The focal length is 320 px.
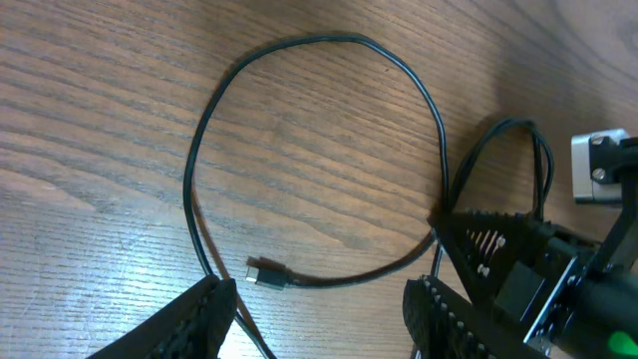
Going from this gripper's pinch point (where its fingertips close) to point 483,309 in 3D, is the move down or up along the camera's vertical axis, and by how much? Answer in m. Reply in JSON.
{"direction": "down", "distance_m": 0.045}

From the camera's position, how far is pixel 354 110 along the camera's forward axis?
0.760ft

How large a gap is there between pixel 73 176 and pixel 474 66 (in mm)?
289

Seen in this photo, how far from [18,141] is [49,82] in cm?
3.6

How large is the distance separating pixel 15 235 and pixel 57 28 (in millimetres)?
116

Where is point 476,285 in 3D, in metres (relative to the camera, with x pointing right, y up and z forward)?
(0.100, -0.068, 0.207)

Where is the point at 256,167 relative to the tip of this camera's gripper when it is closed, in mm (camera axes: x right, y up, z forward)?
(-42, 42, 120)

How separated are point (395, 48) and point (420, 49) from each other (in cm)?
2.1

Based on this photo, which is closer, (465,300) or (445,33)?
(465,300)

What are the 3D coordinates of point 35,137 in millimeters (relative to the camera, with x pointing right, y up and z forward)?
(-156, 23, 175)

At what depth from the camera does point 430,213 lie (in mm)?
264

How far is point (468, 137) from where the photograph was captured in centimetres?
26.6

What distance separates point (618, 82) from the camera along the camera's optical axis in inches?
12.40

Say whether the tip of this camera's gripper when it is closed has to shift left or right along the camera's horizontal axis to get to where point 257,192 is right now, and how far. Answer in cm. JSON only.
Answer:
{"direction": "left", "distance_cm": 4.2}

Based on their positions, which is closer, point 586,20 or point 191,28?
point 191,28

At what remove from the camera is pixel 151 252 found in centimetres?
20.1

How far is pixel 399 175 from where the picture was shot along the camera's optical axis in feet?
0.820

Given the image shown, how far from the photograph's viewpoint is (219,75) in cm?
20.1

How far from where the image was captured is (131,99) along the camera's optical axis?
187 millimetres

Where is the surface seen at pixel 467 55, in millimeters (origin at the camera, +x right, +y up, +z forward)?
(116, 99, 256)

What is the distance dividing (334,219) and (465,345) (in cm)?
17.3

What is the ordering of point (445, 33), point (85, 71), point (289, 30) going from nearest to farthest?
point (85, 71), point (289, 30), point (445, 33)

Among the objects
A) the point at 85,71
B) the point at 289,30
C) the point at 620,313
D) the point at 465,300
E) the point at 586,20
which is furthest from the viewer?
the point at 586,20

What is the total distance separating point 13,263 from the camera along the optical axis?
0.179 metres

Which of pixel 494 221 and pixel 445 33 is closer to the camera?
pixel 494 221

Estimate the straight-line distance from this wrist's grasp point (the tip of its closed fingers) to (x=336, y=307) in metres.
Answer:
0.165

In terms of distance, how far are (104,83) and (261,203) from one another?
0.378 feet
